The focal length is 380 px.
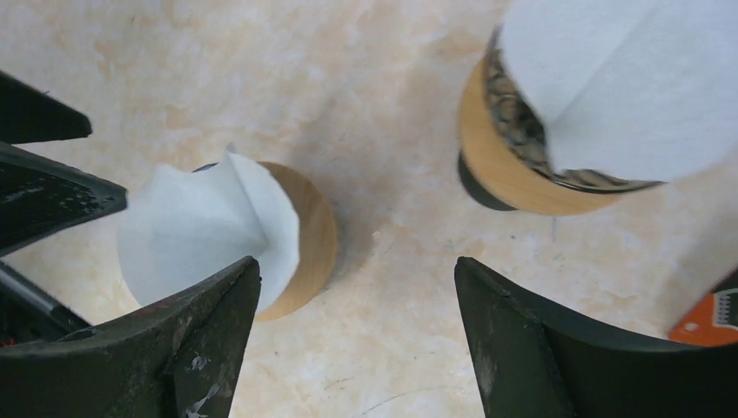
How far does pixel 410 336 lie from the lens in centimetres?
36.7

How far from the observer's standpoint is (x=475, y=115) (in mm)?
234

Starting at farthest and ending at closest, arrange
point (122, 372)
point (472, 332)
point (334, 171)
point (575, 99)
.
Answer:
1. point (334, 171)
2. point (575, 99)
3. point (472, 332)
4. point (122, 372)

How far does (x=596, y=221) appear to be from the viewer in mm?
355

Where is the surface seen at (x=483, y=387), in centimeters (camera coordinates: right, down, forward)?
(3.6, 5.5, 11.7)

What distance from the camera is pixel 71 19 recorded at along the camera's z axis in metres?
0.444

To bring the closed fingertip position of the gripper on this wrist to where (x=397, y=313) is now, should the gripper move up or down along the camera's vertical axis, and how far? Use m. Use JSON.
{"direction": "down", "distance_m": 0.079}

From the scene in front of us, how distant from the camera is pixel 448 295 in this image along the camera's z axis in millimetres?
365

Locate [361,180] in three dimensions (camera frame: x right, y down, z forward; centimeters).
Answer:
(-0.8, -3.1, 38.6)

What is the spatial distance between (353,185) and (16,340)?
39.8 centimetres

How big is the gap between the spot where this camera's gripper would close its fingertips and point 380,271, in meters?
0.230

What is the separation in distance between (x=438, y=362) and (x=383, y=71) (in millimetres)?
298

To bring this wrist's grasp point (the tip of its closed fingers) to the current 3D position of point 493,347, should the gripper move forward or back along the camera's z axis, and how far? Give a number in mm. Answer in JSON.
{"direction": "back", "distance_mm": 41}

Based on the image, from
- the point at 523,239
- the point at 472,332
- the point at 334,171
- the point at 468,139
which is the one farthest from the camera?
the point at 334,171

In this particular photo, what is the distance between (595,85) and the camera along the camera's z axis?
18.7 cm

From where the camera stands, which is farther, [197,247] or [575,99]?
[197,247]

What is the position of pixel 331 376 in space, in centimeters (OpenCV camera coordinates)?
(-3.8, 16.4, 37.2)

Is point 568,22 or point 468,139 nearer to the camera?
point 568,22

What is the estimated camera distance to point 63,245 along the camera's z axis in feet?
1.380

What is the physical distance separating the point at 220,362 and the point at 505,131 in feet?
0.499

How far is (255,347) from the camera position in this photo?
384 millimetres

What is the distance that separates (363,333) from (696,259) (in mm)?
317

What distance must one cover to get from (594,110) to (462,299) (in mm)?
104

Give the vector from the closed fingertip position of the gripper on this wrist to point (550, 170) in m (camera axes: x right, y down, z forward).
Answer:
(0.084, -0.039, 0.018)

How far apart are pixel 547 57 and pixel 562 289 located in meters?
0.257

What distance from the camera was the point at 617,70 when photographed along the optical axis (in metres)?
0.195

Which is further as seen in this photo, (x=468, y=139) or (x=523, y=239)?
(x=523, y=239)
